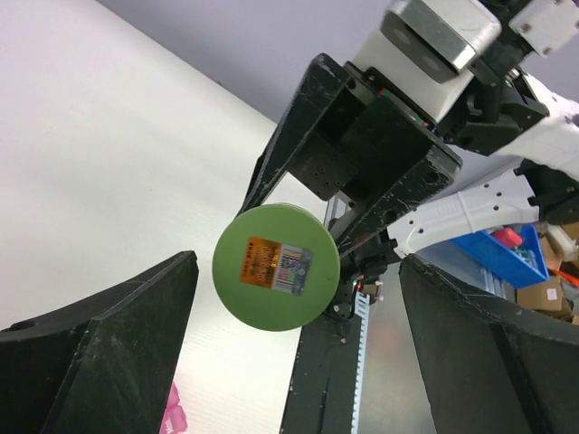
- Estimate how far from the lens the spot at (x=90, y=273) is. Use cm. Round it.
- The z-distance from the camera to the spot at (x=90, y=273) is 43 cm.
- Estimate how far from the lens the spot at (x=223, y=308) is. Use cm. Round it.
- The z-distance from the camera to the spot at (x=223, y=308) is 50 cm.
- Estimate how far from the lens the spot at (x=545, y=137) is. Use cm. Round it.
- The z-distance from the camera to the spot at (x=545, y=137) is 32 cm.
